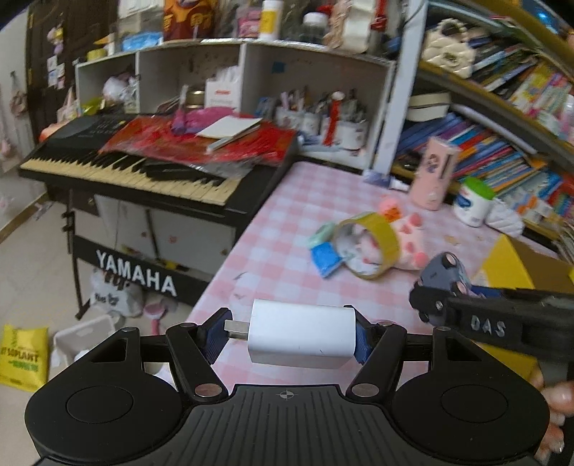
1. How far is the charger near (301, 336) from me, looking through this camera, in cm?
~11.4 centimeters.
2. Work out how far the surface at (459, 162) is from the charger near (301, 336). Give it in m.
~0.752 meters.
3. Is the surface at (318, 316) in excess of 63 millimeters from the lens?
Yes.
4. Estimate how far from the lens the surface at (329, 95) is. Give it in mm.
~770 millimeters.
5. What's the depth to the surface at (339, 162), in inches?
~28.2 inches.
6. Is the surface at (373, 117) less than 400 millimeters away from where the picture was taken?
No.
